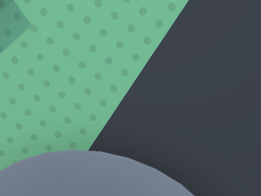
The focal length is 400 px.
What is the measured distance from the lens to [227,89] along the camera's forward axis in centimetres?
31.0

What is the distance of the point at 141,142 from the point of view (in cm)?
33.2

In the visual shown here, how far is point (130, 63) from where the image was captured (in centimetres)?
31.9

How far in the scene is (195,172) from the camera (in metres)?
0.329

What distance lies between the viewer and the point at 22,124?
1.139ft

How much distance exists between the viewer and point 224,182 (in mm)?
326

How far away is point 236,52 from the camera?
0.994 feet

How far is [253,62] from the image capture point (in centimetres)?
30.2

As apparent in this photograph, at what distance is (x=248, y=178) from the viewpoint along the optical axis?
32.2 centimetres
